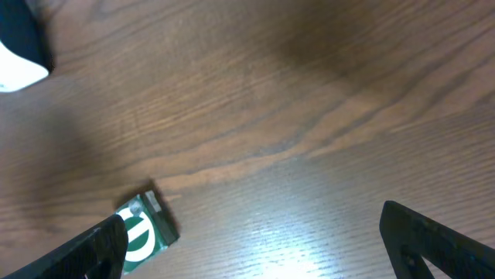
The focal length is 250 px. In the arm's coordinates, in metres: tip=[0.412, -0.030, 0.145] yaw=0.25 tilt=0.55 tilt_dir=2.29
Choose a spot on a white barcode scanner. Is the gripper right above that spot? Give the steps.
White barcode scanner: at (26, 66)
Spot straight below the gripper: (288, 182)
Error right in the image ≈ -0.312 m
Error up in the image ≈ 0.133 m
Image right, in the arm's axes = (cos(yaw), sin(yaw)) = (cos(0.25), sin(0.25)) = (0.969, 0.247)
Image up, in the arm's axes = (-sin(yaw), cos(yaw)) = (-0.247, 0.969)
Move = error right × image right + error up × image up = -0.312 × (0.969, 0.247) + 0.133 × (-0.247, 0.969) = (-0.335, 0.052) m
Goal = tip + move = (0.412, -0.030) + (-0.335, 0.052) = (0.077, 0.022) m
Length of the move = √((-0.335)² + 0.052²) = 0.339 m
Lined up (within 0.02 m)? 0.339 ≥ 0.02, so no
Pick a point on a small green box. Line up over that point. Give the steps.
Small green box: at (151, 232)
Spot straight below the gripper: (288, 182)
Error right in the image ≈ -0.138 m
Error up in the image ≈ -0.054 m
Image right, in the arm's axes = (cos(yaw), sin(yaw)) = (cos(0.25), sin(0.25)) = (0.969, 0.247)
Image up, in the arm's axes = (-sin(yaw), cos(yaw)) = (-0.247, 0.969)
Move = error right × image right + error up × image up = -0.138 × (0.969, 0.247) + (-0.054) × (-0.247, 0.969) = (-0.120, -0.086) m
Goal = tip + move = (0.412, -0.030) + (-0.120, -0.086) = (0.292, -0.116) m
Length of the move = √((-0.120)² + (-0.086)²) = 0.148 m
Lined up before the move (within 0.02 m)? 0.148 ≥ 0.02, so no
